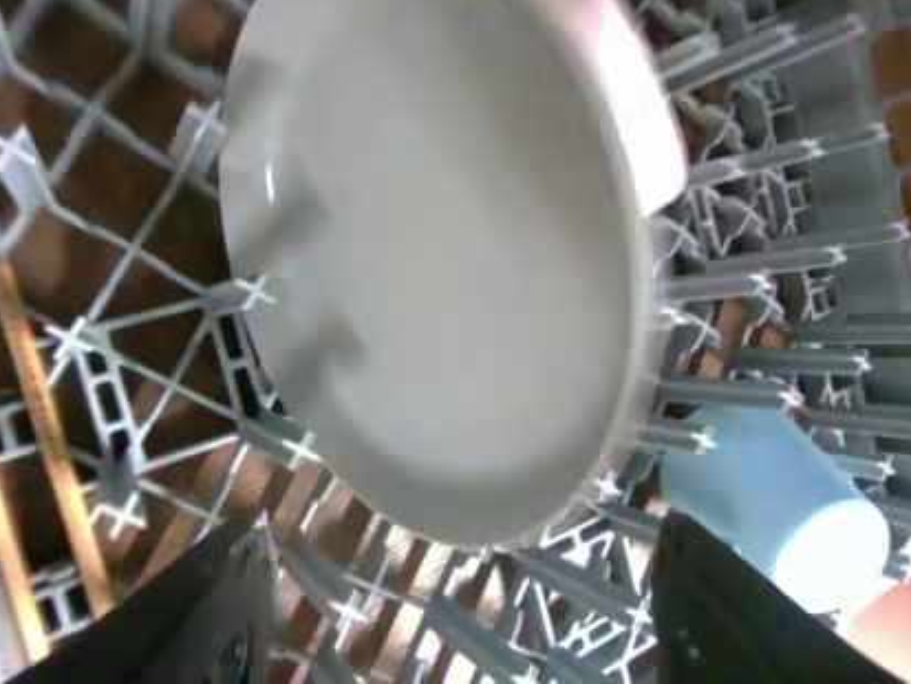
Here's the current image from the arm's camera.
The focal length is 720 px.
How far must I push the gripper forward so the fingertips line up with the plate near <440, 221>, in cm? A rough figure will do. It's 15 cm.
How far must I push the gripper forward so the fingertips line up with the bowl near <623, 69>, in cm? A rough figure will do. It's 19 cm.
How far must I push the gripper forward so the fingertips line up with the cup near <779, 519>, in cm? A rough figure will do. It's 17 cm.
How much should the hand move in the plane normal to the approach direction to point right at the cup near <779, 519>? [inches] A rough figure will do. The gripper should go 5 in right and 6 in down.
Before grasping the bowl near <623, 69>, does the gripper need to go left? No.
